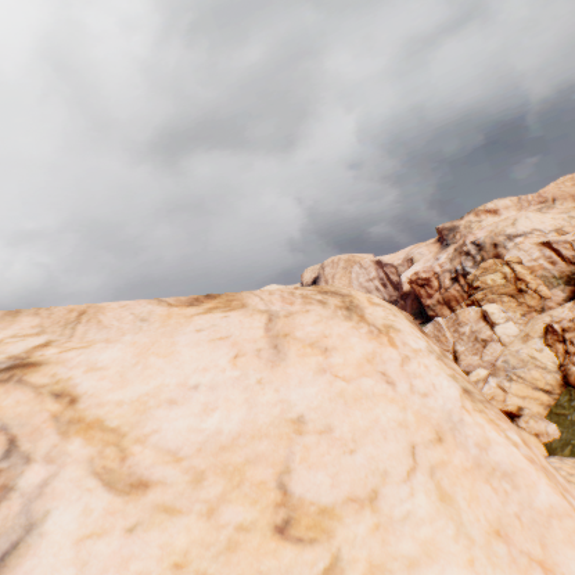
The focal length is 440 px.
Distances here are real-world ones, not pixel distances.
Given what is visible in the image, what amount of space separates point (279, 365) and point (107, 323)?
2.32 meters

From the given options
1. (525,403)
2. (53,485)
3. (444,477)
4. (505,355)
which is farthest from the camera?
(505,355)

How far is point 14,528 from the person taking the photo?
12.1 feet

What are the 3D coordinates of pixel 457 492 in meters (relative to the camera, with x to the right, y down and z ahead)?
(1.66, 1.98, 4.77)

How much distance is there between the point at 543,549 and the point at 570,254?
155 feet

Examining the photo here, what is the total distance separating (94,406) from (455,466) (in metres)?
3.80

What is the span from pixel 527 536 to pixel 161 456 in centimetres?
345

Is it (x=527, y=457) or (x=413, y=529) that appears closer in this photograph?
(x=413, y=529)

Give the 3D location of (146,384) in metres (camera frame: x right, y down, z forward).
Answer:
(-1.58, 1.05, 4.99)

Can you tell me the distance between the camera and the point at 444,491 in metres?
4.74

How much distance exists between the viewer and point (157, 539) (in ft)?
12.6

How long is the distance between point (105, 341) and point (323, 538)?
321cm

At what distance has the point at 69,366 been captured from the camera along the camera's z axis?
16.2 feet

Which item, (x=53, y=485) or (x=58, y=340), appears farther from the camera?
(x=58, y=340)

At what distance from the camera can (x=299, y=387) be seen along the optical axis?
18.2ft

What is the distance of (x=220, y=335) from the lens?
605cm

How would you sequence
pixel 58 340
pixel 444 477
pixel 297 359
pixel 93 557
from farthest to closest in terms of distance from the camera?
1. pixel 297 359
2. pixel 58 340
3. pixel 444 477
4. pixel 93 557

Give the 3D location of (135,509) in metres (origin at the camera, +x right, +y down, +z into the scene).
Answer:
(-1.31, 1.86, 3.97)

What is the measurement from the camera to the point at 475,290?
1933 inches

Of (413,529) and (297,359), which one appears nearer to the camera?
(413,529)

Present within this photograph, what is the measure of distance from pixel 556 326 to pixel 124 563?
42640mm

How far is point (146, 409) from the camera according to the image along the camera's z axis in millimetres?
4696

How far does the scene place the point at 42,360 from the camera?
4913 millimetres
